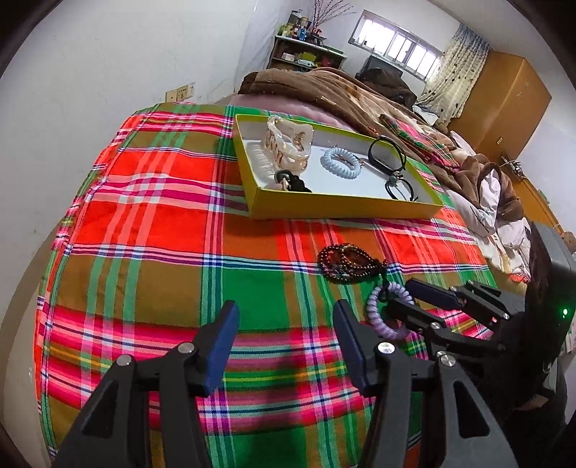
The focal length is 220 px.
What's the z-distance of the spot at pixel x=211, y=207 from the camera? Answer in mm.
Approximately 175 mm.

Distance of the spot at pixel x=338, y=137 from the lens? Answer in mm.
It's roughly 299 mm from the lens.

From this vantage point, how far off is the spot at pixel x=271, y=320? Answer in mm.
Approximately 138 mm.

